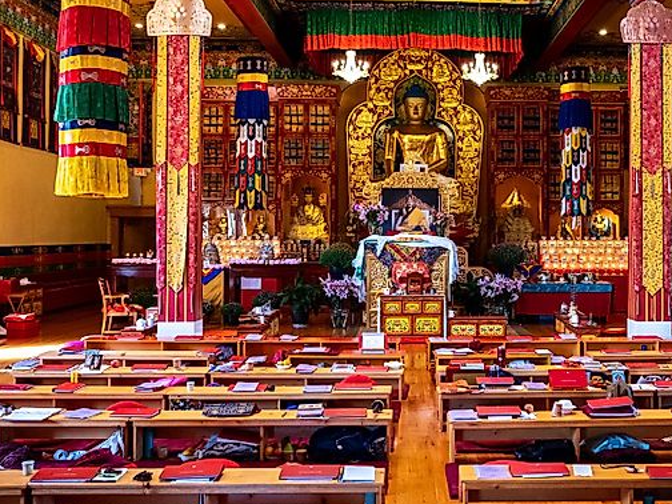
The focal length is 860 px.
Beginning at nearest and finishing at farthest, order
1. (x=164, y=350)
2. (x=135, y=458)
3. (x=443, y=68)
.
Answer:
(x=135, y=458)
(x=164, y=350)
(x=443, y=68)

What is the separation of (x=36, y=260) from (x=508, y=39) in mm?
8851

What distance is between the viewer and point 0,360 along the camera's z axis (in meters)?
9.80

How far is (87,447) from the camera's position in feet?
19.4

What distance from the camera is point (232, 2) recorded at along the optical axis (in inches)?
494

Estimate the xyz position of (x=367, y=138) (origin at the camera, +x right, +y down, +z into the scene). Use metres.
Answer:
(0.66, -2.37, 17.95)

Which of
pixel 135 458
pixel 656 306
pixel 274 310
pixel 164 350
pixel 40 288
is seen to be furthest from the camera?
pixel 40 288

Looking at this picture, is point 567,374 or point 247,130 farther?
point 247,130

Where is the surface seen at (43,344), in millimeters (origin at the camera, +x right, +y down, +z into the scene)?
(-3603, 1148, 11124)

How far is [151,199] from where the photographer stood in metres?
18.5

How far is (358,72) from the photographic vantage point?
15491mm

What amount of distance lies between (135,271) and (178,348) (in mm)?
6534

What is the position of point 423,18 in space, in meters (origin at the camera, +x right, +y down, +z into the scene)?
(1.53, -4.08, 14.96)

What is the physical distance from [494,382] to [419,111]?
40.8 ft

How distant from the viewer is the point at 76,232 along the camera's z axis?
16.9 meters

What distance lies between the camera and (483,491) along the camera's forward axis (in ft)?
12.5

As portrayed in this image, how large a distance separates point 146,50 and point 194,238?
911cm

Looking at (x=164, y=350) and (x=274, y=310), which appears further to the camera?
(x=274, y=310)

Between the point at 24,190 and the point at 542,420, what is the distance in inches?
460

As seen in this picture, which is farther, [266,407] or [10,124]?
[10,124]

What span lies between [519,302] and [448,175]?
18.2 feet

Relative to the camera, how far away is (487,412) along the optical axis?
488cm

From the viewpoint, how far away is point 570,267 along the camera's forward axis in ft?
44.7
